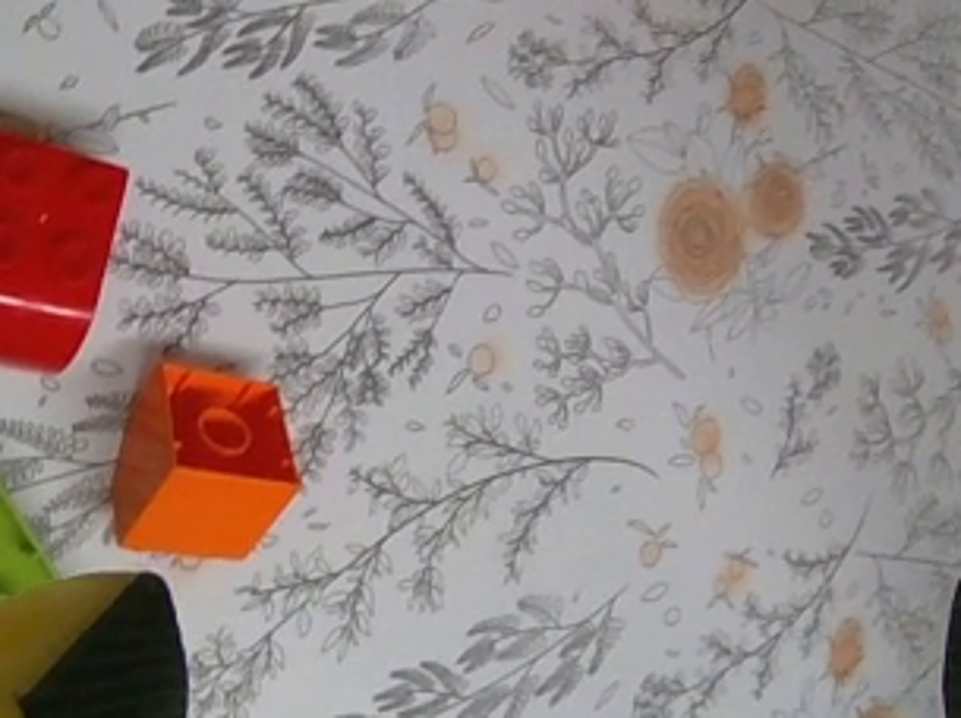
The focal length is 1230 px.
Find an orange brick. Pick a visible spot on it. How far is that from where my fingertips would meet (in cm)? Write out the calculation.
Where the fingertips would meet: pixel (563, 627), depth ≈ 9.4 cm
Orange brick: pixel (206, 464), depth ≈ 26.9 cm
Forward = object depth - fingertip depth = 26.9 - 9.4 = 17.5 cm
Right of the fingertips ≈ -7.5 cm
Down from the fingertips ≈ 2.9 cm
Total distance = sqrt(forward^2 + right^2 + down^2) = sqrt(17.5^2 + (-7.5)^2 + 2.9^2) = 19.3 cm
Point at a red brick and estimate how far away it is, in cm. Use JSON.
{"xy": [20, 247], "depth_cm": 25.6}
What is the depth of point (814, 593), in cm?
42.9
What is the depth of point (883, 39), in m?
0.48
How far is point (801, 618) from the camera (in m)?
0.42
